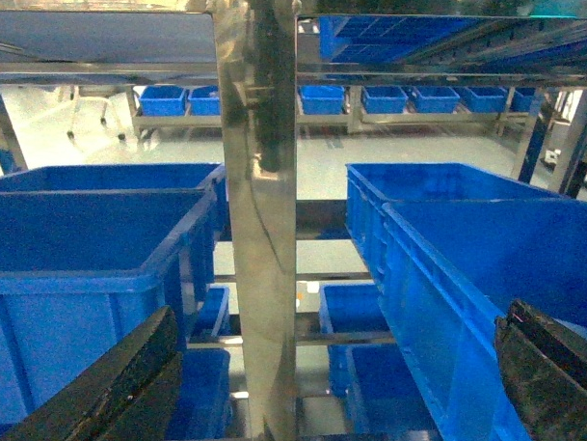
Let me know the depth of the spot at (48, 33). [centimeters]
26.7 cm.
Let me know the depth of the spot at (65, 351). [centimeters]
37.0 cm.
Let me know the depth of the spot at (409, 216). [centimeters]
58.6 cm.
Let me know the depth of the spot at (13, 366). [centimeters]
36.8 cm.
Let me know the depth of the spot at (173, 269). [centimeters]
43.4 cm.
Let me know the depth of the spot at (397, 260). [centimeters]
53.3 cm.
